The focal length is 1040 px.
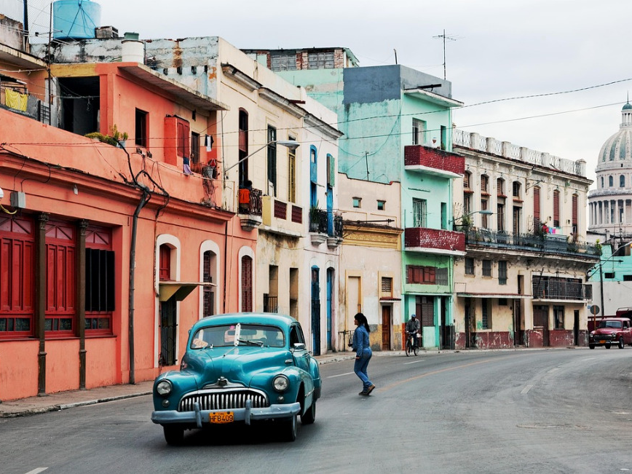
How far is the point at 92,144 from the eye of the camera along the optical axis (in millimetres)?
23990

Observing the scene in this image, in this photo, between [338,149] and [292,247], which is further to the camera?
[338,149]

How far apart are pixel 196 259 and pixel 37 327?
9.31 meters

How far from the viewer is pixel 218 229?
32374 mm

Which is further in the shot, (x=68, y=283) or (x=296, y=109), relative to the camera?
(x=296, y=109)

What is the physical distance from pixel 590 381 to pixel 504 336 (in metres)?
35.5

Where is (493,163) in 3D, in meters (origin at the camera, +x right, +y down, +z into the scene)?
(10.36, -4.30, 60.28)

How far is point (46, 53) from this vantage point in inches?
1144

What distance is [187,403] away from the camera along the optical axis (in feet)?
42.0

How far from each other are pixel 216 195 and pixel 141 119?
446 cm

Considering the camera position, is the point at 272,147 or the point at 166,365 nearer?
the point at 166,365

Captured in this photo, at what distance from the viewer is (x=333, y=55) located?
52.6 metres

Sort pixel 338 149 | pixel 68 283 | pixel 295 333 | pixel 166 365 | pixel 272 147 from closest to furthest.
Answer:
1. pixel 295 333
2. pixel 68 283
3. pixel 166 365
4. pixel 272 147
5. pixel 338 149

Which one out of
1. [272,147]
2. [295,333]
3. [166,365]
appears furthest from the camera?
[272,147]

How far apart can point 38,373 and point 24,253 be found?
251 cm

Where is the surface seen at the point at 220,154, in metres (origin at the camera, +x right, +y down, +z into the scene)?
(-2.97, -2.58, 32.53)

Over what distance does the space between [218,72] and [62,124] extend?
5867mm

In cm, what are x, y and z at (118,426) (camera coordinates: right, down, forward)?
(-300, 287, 1580)

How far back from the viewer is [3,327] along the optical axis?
20878 millimetres

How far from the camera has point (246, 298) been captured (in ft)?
114

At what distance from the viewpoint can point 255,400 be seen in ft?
42.0

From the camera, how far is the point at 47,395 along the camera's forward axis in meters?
21.8

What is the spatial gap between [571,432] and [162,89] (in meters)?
17.8
